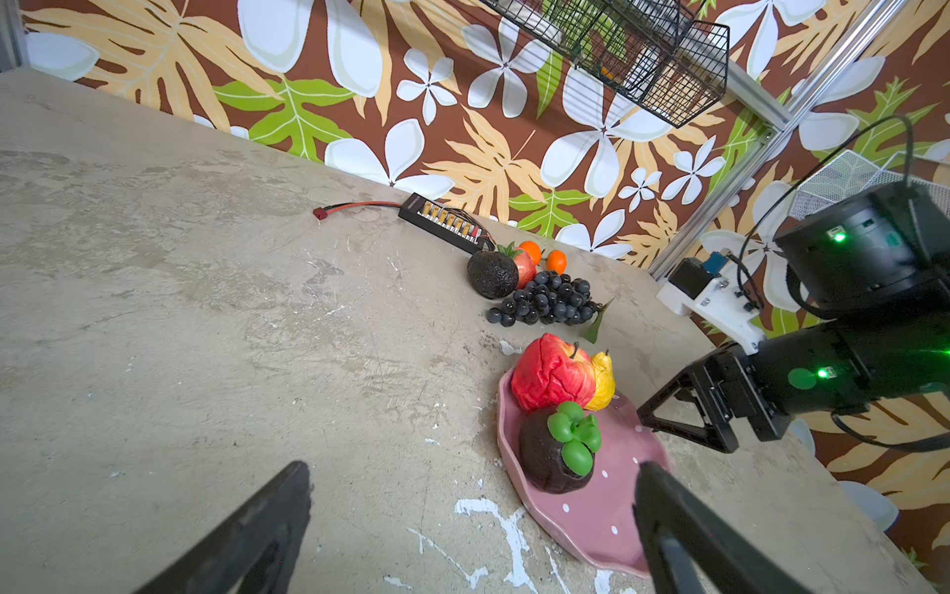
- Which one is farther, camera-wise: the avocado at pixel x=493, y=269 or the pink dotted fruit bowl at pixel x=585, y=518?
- It would be the avocado.
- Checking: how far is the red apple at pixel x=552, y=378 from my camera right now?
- It's about 28.9 centimeters away.
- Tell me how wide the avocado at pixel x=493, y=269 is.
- Looks like 6.6 centimeters.
